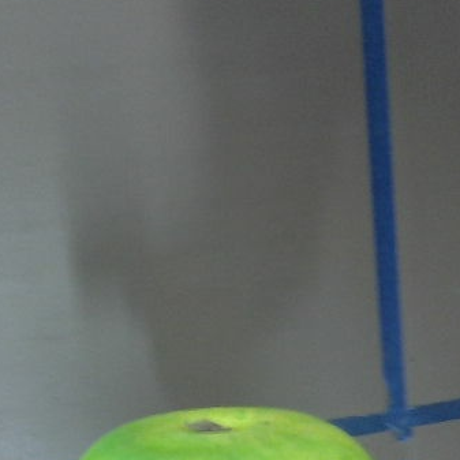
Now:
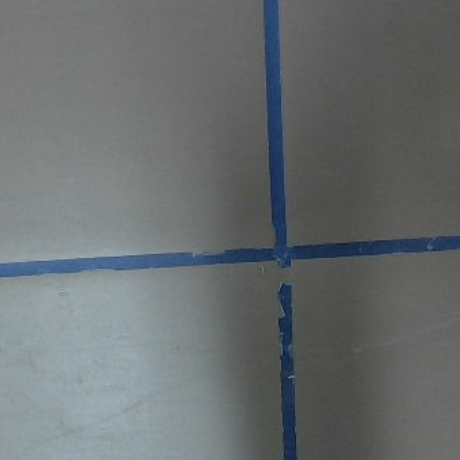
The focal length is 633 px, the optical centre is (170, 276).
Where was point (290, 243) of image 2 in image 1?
[410, 403]
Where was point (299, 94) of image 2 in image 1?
[415, 175]
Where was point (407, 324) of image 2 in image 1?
out of view
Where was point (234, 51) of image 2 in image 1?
[310, 113]
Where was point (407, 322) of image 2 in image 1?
out of view
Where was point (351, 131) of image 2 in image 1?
out of view
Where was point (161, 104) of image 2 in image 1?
[198, 206]
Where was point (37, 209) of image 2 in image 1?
[4, 390]
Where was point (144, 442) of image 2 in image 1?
out of view
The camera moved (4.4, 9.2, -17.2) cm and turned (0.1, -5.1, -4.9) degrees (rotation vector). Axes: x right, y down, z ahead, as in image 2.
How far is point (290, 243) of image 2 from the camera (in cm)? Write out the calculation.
Same point in image 1: (410, 403)
Lens distortion: small
Corrected for the turn = (410, 403) rotated by (-0.1, 5.1, 4.9) degrees = (464, 432)
Disparity in y = 432 − 243 = 189 px
Pixels from centre = 432 − 276 = 156 px
Depth = (focal length × move down − pixels from centre × move ahead) ÷ disparity = (633 × 9.2 − 156 × (-17.2)) ÷ 189 = (5823.6 − (-2683.2)) ÷ 189 = 8506.8 ÷ 189 = 45.0 cm
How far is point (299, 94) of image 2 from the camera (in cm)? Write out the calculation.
Same point in image 1: (415, 175)
Lens distortion: small
Corrected for the turn = (415, 175) rotated by (-0.1, 5.1, 4.9) degrees = (490, 197)
Disparity in x = 490 − 299 = 191 px
Pixels from centre = 490 − 170 = 320 px
Depth = (focal length × move right − pixels from centre × move ahead) ÷ disparity = (633 × 4.4 − 320 × (-17.2)) ÷ 191 = (2785.2 − (-5504)) ÷ 191 = 8289.2 ÷ 191 = 43.4 cm
